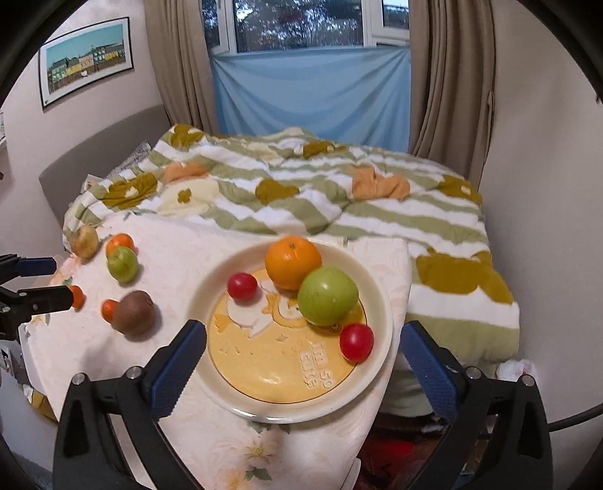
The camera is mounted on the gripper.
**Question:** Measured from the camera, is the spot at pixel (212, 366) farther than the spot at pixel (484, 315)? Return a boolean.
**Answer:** False

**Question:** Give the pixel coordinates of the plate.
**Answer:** (381, 302)

